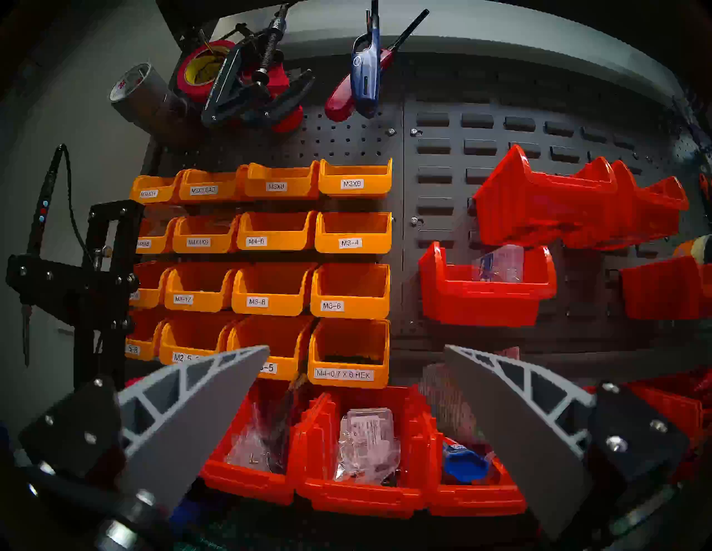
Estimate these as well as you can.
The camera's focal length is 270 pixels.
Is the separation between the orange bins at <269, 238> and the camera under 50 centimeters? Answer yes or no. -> Yes.
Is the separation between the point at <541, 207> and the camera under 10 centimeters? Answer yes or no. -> No.
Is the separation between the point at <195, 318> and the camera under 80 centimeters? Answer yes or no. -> Yes.
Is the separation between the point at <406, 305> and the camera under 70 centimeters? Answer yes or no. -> Yes.
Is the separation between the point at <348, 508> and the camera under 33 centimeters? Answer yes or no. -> Yes.
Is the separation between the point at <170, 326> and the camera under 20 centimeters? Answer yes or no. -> No.
